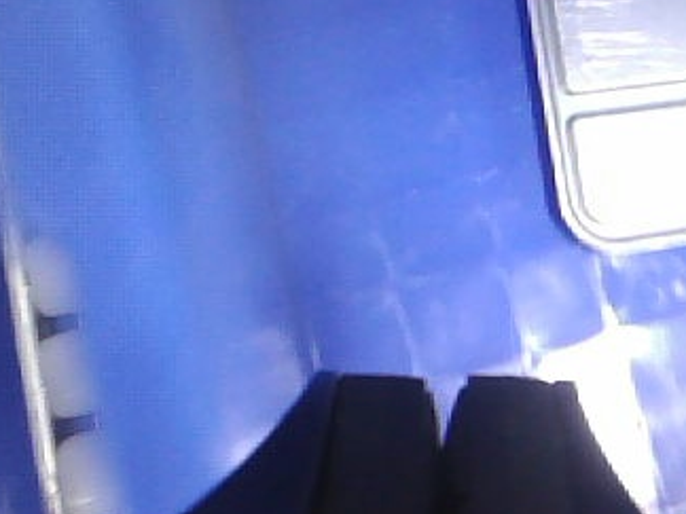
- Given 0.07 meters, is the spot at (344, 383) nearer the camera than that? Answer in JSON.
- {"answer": false}
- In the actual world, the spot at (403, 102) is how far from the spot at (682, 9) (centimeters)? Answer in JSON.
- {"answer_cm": 9.8}
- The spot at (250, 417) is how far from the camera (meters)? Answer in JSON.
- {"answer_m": 0.217}
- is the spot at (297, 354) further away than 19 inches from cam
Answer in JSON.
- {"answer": false}
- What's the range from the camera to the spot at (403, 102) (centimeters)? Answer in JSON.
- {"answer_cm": 34.4}
